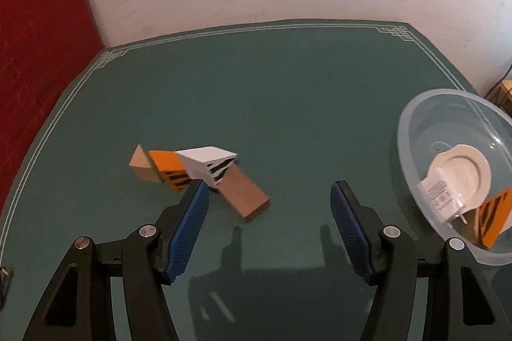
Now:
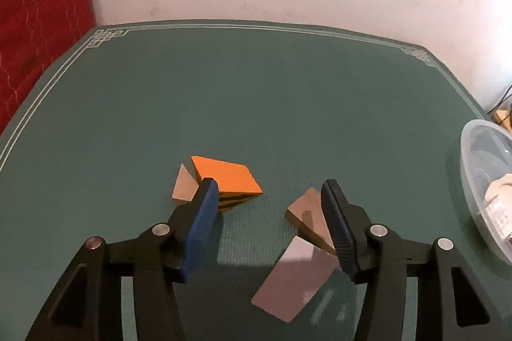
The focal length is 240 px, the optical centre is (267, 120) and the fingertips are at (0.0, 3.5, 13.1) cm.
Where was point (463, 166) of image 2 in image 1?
[399, 140]
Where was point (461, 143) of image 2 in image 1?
[402, 115]
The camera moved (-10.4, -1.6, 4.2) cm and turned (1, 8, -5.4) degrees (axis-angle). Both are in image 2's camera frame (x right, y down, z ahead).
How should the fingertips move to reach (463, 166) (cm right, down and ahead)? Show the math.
Same point in image 1: (399, 140)
Lens distortion: too large to triangulate
Depth ≈ 17.7 cm
Right of the camera ≈ 19.6 cm
Down from the camera ≈ 4.6 cm
Offset = (right, down, depth) - fingertips = (19.6, 4.6, 17.7) - (0.0, 3.5, 13.1) = (19.6, 1.1, 4.6) cm
Between the fingers? no
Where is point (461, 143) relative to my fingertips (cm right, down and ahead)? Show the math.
Same point in image 1: (402, 115)
Lens distortion: too large to triangulate
Depth ≈ 19.7 cm
Right of the camera ≈ 21.2 cm
Down from the camera ≈ 2.5 cm
Offset = (right, down, depth) - fingertips = (21.2, 2.5, 19.7) - (0.0, 3.5, 13.1) = (21.2, -1.0, 6.6) cm
Between the fingers? no
